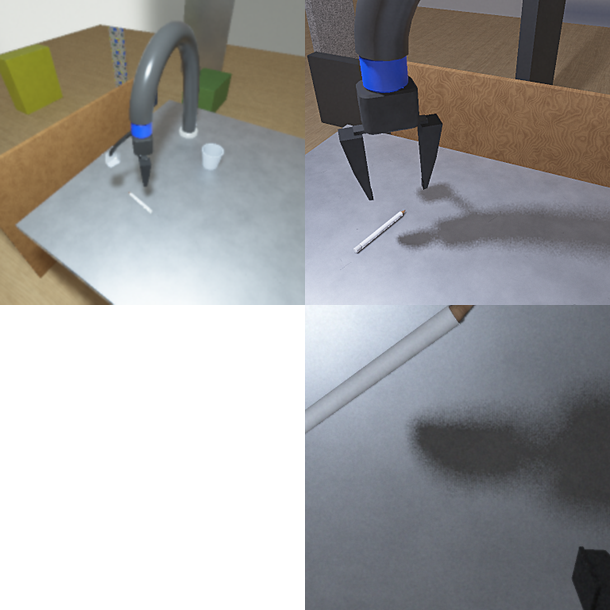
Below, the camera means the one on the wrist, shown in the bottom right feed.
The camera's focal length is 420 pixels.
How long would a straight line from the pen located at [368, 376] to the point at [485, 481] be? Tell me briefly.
Roughly 8.4 centimeters in a straight line.
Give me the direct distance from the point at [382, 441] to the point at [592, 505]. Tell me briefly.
12.0 centimeters or so.
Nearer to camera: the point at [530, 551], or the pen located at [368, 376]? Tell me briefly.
Should be the pen located at [368, 376].
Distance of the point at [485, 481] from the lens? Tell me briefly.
Estimated at 22.5 centimeters.
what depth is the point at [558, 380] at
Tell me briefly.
Close to 19.9 centimeters.
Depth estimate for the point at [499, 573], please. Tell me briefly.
25.9 centimeters, roughly.
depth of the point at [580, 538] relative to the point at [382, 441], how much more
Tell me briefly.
The point at [580, 538] is 3.8 centimeters farther back.
